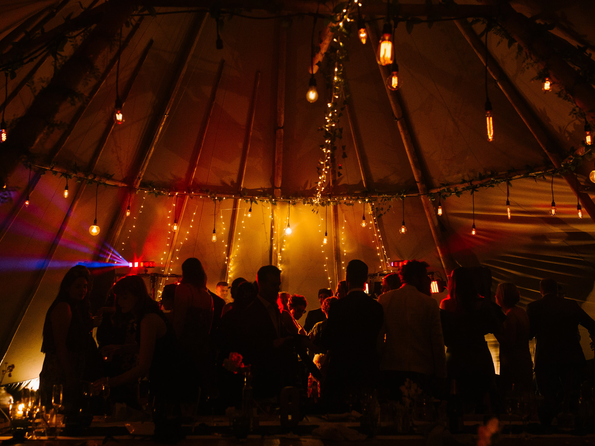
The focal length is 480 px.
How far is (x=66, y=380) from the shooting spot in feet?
9.69

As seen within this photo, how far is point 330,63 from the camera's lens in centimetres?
406

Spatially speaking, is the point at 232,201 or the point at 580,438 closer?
the point at 580,438

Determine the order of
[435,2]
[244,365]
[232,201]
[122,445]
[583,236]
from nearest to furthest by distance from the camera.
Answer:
1. [122,445]
2. [244,365]
3. [435,2]
4. [583,236]
5. [232,201]

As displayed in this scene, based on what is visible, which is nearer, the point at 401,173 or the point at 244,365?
the point at 244,365

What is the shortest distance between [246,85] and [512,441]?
5.80 metres

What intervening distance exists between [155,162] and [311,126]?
247cm

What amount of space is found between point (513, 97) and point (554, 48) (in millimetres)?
1889

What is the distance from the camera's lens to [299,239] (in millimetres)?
8481

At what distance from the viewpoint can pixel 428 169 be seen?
23.9ft

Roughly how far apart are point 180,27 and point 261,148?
2.19 metres

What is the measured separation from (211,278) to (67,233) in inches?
97.0

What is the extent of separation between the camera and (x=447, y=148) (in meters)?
6.81

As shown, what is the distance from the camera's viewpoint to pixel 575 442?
6.87 ft

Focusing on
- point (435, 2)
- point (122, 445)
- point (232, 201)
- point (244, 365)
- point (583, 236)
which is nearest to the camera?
point (122, 445)

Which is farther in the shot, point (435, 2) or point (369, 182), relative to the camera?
point (369, 182)

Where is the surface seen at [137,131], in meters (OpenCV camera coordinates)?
(-2.29, -1.31, 6.81)

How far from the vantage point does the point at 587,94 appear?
368 cm

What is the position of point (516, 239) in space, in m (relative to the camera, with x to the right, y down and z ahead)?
(3.37, 0.26, 7.49)

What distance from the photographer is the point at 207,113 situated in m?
7.01

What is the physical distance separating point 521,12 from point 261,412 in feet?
14.1

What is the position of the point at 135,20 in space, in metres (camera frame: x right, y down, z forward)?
(-1.59, -1.99, 4.68)

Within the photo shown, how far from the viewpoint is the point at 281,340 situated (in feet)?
9.95
